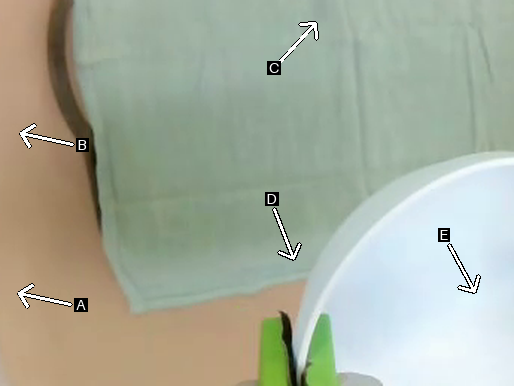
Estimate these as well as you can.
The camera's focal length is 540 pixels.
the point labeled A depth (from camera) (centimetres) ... 38
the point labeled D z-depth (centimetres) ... 41
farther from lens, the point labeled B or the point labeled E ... point labeled B
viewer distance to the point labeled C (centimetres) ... 36
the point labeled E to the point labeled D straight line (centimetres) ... 25
